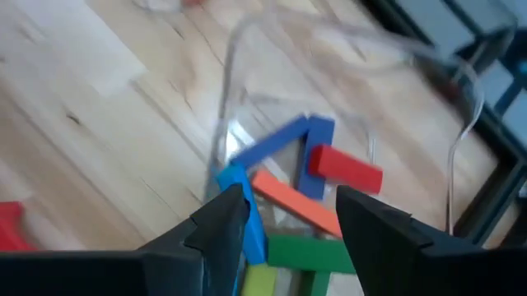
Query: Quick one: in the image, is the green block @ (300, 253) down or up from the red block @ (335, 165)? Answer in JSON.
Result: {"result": "down"}
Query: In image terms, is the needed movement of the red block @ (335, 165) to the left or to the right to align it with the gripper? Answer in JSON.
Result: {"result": "left"}
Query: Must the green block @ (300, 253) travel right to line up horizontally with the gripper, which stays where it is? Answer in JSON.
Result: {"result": false}
